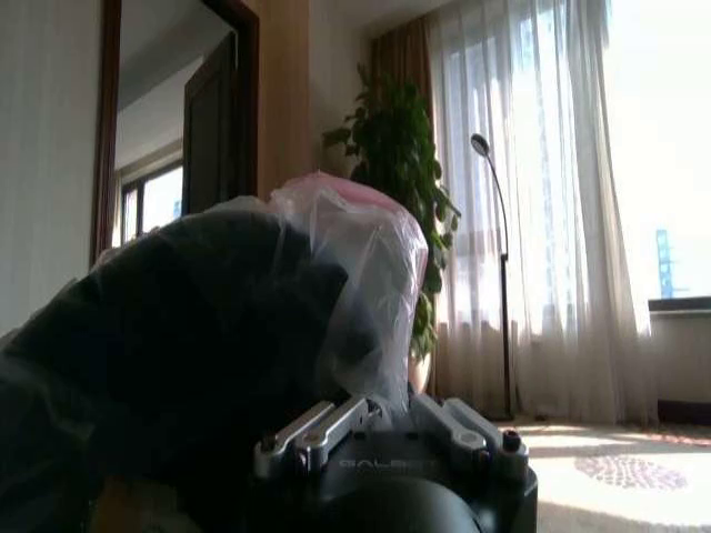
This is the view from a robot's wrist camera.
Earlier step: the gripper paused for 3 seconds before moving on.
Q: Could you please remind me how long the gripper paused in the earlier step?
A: The gripper paused for 3 seconds.
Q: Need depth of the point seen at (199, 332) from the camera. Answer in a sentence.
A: The distance between the camera and the point seen at (199, 332) comes out to 0.20 m.
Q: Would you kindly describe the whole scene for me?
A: The view shows a sunlit room seen from a low angle, with a gripper at the bottom and a dark shape covered in translucent plastic on the left. Behind it are a tall leafy plant, a floor lamp and sheer curtains over large windows. A dark-framed mirror or opening is on the left, and sunlight falls on the patterned floor at the right.
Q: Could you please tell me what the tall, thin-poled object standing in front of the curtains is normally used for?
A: Lighting the room
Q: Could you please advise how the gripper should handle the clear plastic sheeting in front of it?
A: Please grasp it gently and move slowly, as thin plastic can tear or snag on the gripper.
